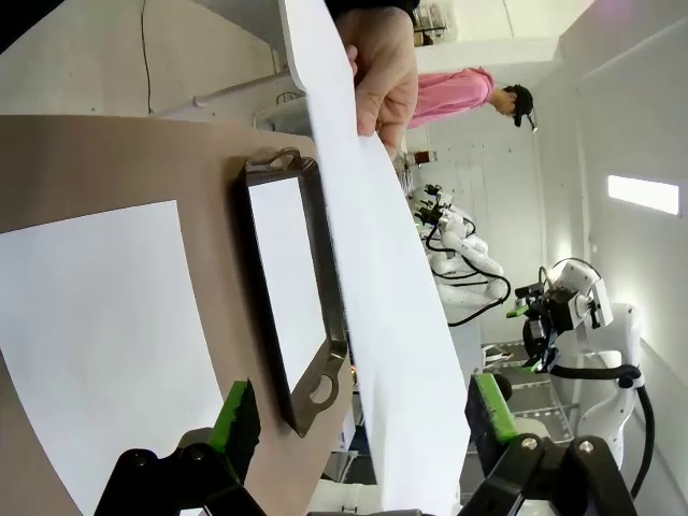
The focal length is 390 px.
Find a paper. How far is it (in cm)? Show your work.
Position in the image: (275, 201)
Endpoints: (272, 181), (306, 368)
Apparent span = √((306 − 272)² + (368 − 181)²) = 190 px
Physical span ≈ 30.0 cm
Distance = focal length × physical span / apparent span = 390 × 30.0 / 190 = 61.6 cm
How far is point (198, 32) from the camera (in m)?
1.674
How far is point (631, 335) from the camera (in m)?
0.577
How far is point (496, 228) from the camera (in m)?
4.927
